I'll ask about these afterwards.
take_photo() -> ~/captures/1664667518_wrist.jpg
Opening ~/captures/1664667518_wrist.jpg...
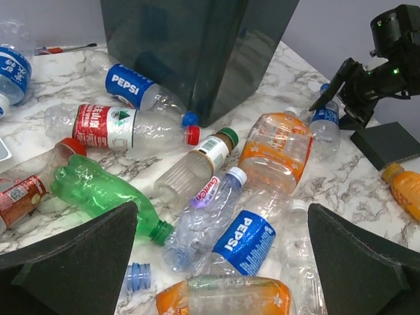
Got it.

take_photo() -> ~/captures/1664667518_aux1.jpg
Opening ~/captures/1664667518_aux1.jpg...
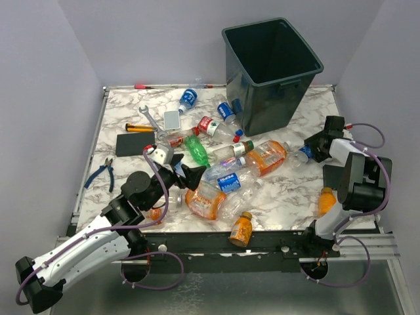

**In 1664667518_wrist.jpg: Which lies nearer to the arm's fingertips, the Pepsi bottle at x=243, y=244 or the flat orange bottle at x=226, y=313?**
the flat orange bottle

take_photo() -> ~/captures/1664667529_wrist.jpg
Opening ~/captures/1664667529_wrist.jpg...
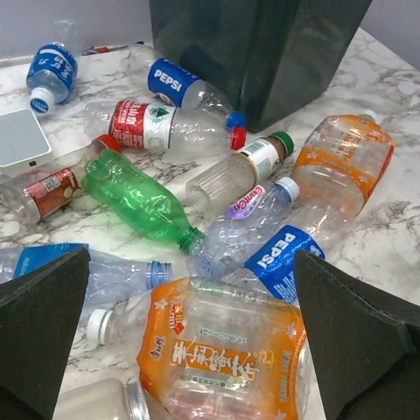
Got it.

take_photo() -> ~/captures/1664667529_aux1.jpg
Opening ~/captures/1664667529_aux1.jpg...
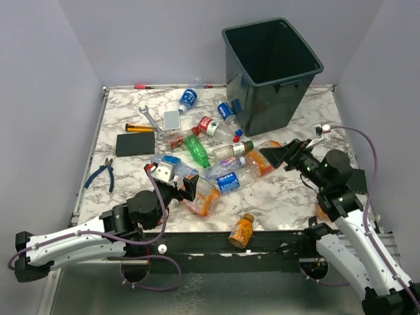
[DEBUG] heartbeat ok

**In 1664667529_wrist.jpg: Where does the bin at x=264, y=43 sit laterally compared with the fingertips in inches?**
right 3.1 inches

